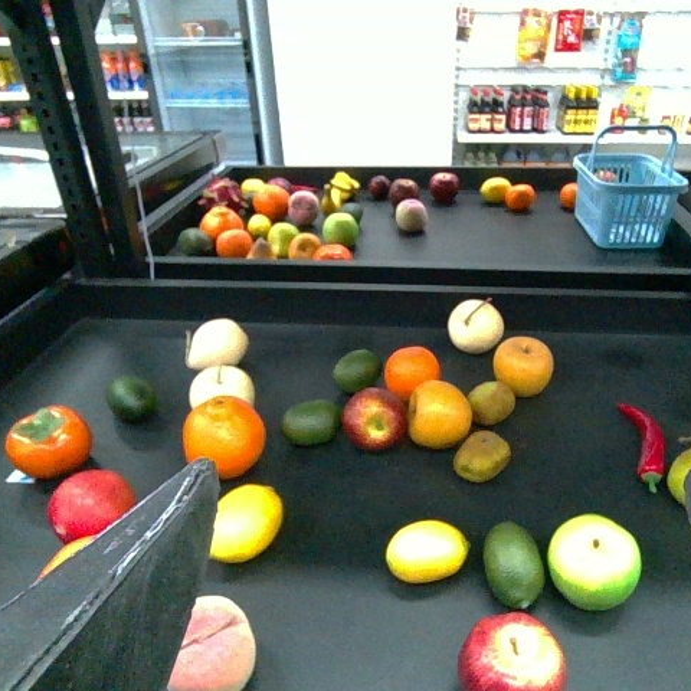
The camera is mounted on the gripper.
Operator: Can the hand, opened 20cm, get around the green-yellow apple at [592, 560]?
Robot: yep
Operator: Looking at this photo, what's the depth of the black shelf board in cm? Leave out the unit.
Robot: 72.8
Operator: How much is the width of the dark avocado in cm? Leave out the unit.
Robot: 5.8
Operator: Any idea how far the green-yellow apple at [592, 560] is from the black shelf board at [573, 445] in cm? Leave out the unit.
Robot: 23.6
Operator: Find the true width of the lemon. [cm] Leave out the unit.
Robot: 8.1
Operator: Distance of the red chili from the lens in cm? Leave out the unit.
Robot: 69.1
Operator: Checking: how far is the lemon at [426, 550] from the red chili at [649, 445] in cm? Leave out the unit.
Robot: 32.5
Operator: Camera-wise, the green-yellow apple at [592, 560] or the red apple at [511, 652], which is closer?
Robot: red apple
